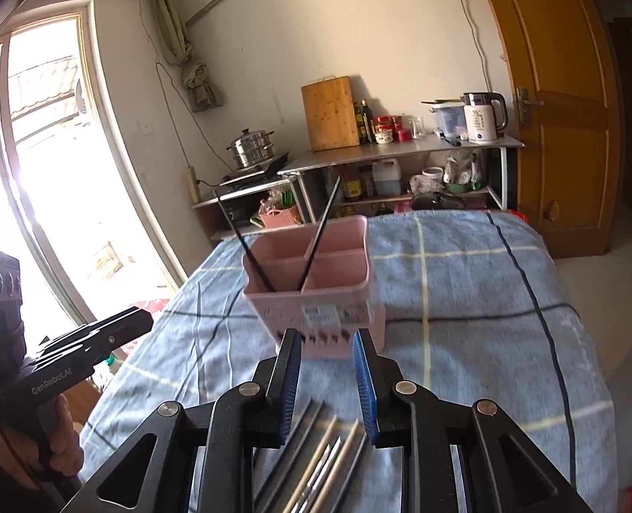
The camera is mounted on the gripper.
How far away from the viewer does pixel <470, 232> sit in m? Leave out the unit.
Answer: 0.456
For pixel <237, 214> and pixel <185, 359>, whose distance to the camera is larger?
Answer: pixel <237, 214>
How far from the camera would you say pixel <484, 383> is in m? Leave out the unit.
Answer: 0.218
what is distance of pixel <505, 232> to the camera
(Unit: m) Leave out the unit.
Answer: 0.421
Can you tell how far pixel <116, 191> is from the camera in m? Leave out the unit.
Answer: 1.238
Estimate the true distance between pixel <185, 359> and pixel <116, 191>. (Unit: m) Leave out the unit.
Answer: 1.407
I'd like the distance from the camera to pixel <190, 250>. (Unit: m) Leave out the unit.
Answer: 1.564
